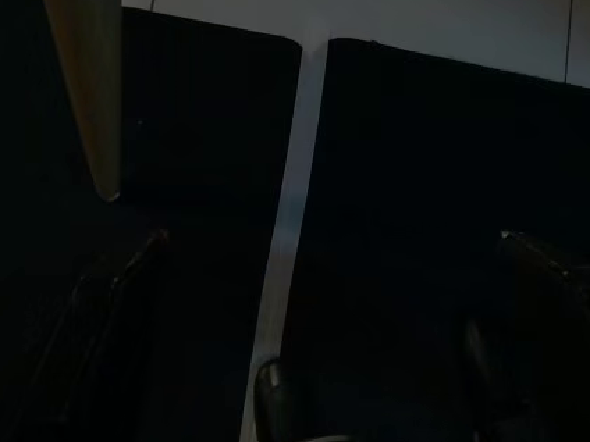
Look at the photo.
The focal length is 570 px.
**How far away does the surface at x=196, y=255 sit from the point where this was shot? [meters]**
0.65

**I'd like the distance from the camera to the surface at x=262, y=231. [meters]**
0.67

**Seen from the camera, which is farther off, the surface at x=123, y=298 or the surface at x=256, y=159?**
surface at x=256, y=159

**What is the distance between the camera and the surface at x=348, y=106? [meters]**
0.70

**From the surface at x=256, y=159, how far is the surface at x=291, y=188? [meters]**
0.05

**How far is the surface at x=216, y=374 from the surface at x=348, y=106? [meters]**
0.35

**How far away does the surface at x=216, y=374 sit from the point where this was shot? [meters]**
0.64

**Please report the distance between the lens and the surface at x=291, y=188. [meters]**
0.68

